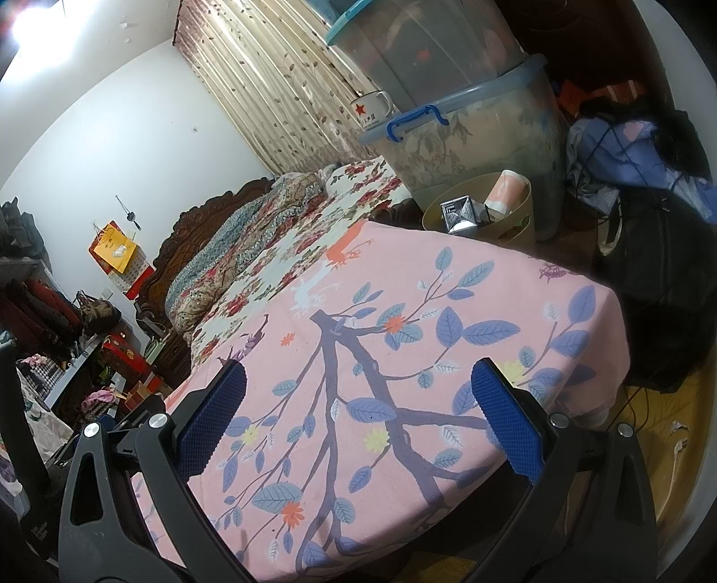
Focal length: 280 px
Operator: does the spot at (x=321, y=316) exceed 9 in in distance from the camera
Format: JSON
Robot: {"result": true}
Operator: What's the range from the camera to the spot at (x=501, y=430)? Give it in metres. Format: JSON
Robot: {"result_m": 0.078}
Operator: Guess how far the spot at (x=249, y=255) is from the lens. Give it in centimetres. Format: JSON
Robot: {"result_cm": 157.1}
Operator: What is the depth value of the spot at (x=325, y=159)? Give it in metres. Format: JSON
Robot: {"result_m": 1.860}
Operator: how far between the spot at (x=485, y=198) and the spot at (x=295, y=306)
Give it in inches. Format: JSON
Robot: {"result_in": 17.7}
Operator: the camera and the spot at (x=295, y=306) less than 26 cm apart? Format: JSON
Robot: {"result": false}
